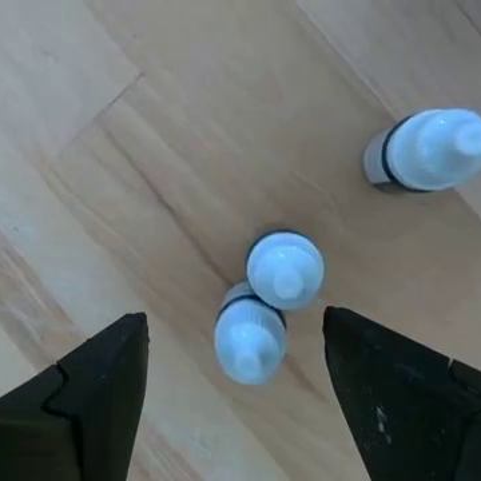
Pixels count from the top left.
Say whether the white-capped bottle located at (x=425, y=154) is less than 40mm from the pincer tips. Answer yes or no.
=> No.
